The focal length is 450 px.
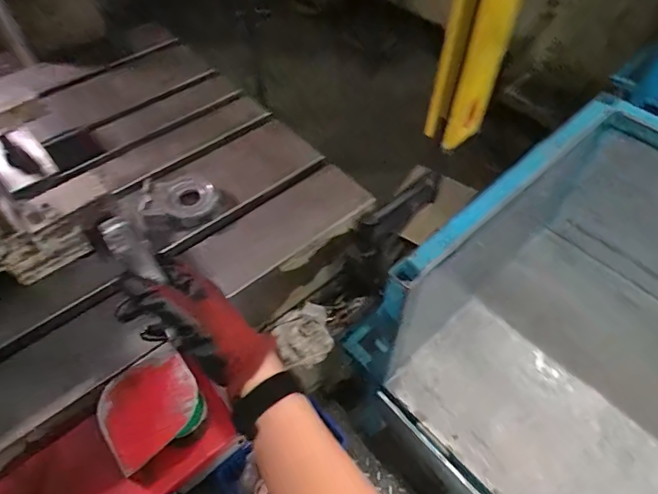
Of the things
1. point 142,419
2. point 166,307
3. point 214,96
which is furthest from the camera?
point 214,96

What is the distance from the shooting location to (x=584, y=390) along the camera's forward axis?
95.5cm

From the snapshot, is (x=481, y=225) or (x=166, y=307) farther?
(x=481, y=225)

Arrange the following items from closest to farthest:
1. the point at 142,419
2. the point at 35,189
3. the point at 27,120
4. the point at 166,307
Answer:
the point at 166,307
the point at 142,419
the point at 35,189
the point at 27,120

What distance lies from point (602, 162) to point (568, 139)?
0.834 ft

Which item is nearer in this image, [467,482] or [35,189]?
[35,189]

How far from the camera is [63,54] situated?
1123 mm

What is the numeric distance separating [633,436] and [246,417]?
894mm

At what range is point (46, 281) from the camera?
708 mm

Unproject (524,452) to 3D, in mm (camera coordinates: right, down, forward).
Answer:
(399, 418, 913)

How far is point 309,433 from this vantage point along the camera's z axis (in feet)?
1.15

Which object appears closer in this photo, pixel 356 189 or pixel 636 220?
pixel 356 189

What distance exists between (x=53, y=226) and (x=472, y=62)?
2.087ft

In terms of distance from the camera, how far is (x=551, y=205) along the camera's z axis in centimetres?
108.2

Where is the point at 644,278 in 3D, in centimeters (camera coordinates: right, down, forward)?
(76.9, 7.8, 109.2)

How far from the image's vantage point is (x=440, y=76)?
0.61 m

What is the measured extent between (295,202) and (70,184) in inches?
14.11

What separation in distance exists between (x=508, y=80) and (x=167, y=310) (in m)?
2.71

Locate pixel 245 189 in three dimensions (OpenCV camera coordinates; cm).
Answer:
(-18.1, -12.4, 97.5)

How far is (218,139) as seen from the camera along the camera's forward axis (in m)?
0.91

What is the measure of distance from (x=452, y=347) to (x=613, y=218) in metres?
0.50

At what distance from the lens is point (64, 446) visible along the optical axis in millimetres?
587

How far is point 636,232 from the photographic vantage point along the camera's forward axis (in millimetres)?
1067
